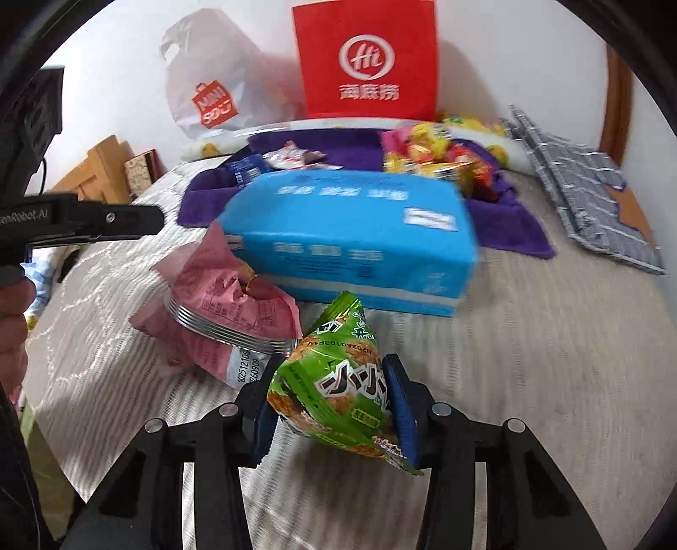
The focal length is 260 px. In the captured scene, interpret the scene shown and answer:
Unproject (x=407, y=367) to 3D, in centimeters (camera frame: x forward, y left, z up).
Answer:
(13.6, -4.0, -4.1)

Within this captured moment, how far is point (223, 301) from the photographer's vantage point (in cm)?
11.9

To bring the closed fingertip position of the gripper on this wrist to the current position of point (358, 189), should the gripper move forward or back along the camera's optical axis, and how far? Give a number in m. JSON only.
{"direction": "forward", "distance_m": 0.019}

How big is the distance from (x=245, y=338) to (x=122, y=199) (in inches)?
37.66

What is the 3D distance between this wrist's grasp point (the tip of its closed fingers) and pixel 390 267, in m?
0.057

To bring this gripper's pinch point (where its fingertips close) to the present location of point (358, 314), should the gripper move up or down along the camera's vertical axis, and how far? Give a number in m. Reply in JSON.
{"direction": "up", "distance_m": 0.027}

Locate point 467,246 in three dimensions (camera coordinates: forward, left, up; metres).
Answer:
(0.116, -0.066, 0.024)

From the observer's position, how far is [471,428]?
64 millimetres

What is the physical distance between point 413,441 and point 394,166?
222 millimetres

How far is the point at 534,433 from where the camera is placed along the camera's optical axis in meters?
0.098

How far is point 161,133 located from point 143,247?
61.8cm

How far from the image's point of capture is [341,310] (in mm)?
120

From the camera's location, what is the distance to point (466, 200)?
17.8cm

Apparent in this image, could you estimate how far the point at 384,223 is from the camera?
127 mm

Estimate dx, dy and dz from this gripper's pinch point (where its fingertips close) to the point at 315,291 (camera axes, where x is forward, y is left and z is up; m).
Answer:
(0.030, 0.012, 0.038)

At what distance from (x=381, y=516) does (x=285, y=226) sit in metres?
0.154

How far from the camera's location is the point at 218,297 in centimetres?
12.0

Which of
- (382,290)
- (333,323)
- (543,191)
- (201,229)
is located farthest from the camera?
(543,191)

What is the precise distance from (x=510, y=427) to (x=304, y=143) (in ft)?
1.333

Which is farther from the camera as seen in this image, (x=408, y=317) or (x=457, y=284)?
(x=408, y=317)

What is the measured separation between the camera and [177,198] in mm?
322

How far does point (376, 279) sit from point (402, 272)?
0.015m

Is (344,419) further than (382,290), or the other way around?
(382,290)

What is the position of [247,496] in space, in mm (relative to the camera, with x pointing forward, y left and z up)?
(95, 43, -100)

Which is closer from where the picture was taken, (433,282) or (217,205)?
(433,282)

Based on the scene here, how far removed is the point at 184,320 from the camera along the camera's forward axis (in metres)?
0.113

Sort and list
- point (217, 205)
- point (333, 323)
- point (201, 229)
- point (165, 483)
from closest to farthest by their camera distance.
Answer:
point (165, 483) → point (333, 323) → point (217, 205) → point (201, 229)
